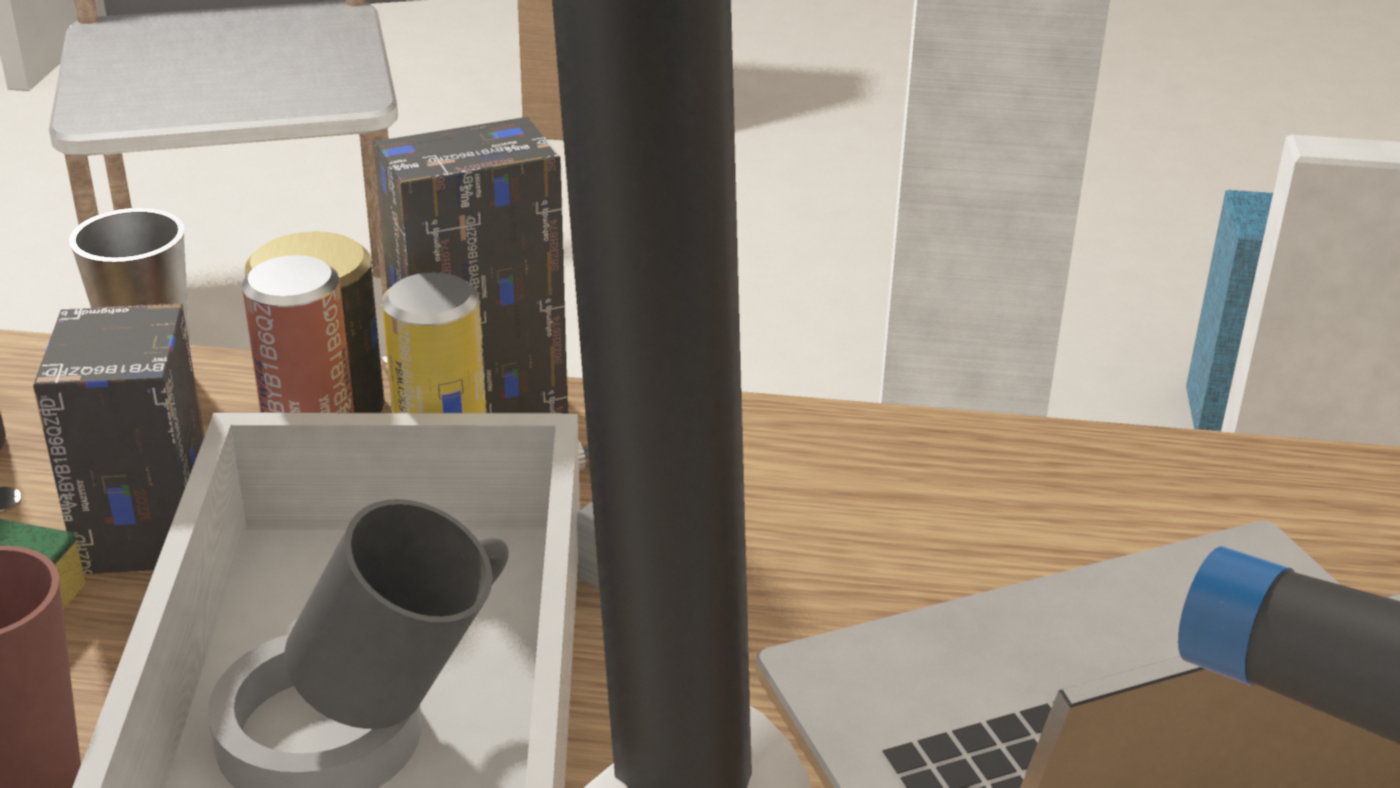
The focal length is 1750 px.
Prompt: Camera distance of the mug at x=376, y=639 (centimetres)? No need to be exact. Digits only.
Response: 78

Prompt: Guess how far the can at x=298, y=336 is from the lens. Measure in centimetres. No need to be exact. Digits only.
Response: 97

Prompt: From the camera, how far is the box at x=488, y=241 (centimetres)? No need to be exact. Digits only.
Response: 101

Prompt: Which has the larger distance to the camera, the point at x=267, y=110 or the point at x=144, y=162?
Response: point at x=144, y=162

Prompt: What's the camera-distance offset of the point at x=936, y=272 beyond the point at x=1000, y=543 (centimetres)? No need to be exact. Digits only.
Response: 98

Prompt: Which is nearer in depth, the point at x=261, y=268 or the point at x=661, y=532?
Response: point at x=661, y=532

Prompt: How far does the point at x=534, y=553 lie from the point of view of this shot (centimetres)? No need to be exact. Digits only.
Response: 98

Prompt: Not the pixel distance, the real one: how far is the mug at x=376, y=639 from the box at x=488, y=241 (centimetres)? No need to be exact. Digits only.
Response: 30

